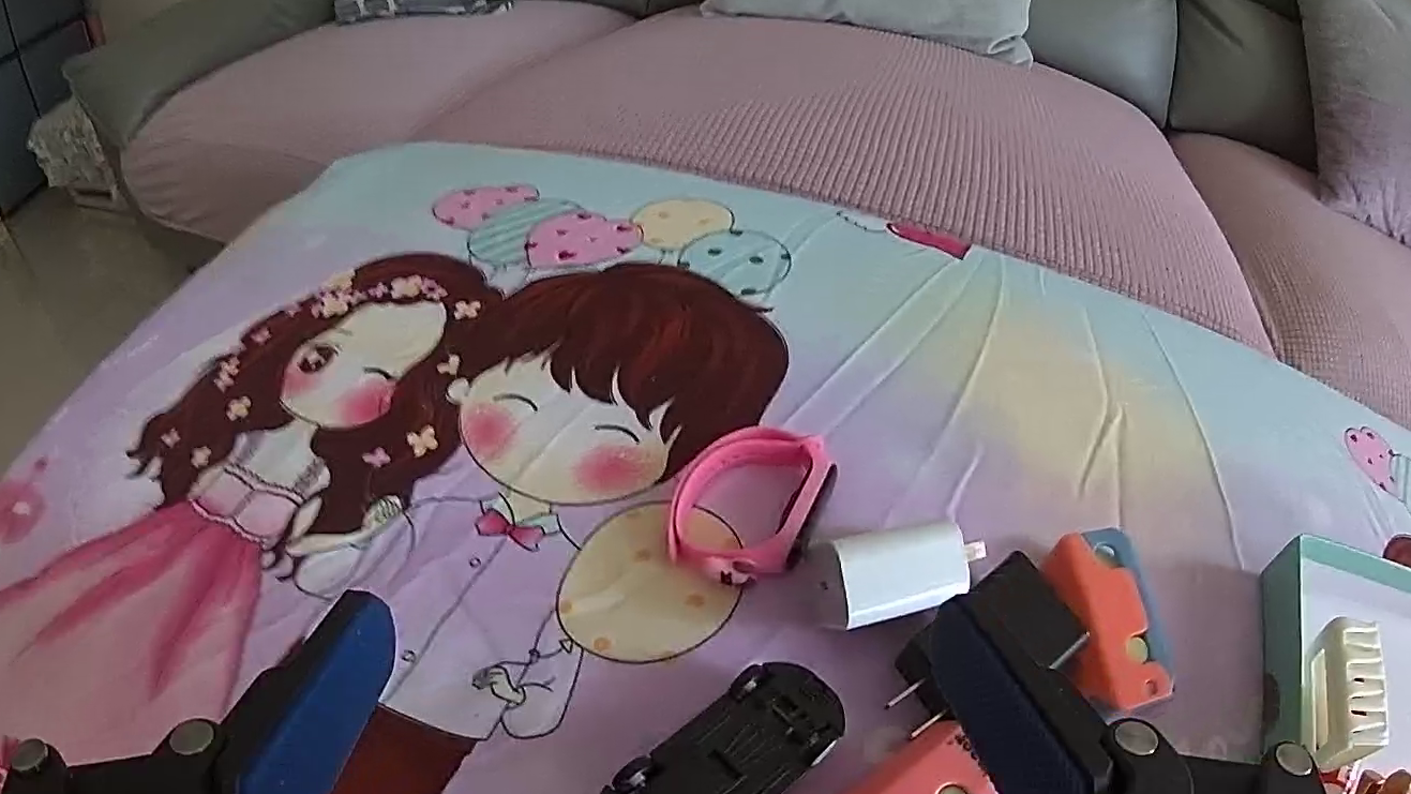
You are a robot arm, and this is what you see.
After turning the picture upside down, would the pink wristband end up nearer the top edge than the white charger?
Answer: No
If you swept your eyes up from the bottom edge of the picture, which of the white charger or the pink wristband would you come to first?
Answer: The white charger
